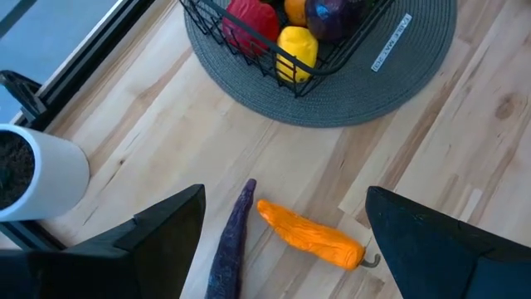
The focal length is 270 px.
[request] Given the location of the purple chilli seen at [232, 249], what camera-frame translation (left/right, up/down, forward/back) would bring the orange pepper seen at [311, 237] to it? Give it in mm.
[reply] 84 to the left, 14 down, 1 forward
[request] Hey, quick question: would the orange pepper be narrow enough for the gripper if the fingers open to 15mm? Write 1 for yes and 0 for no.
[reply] 0
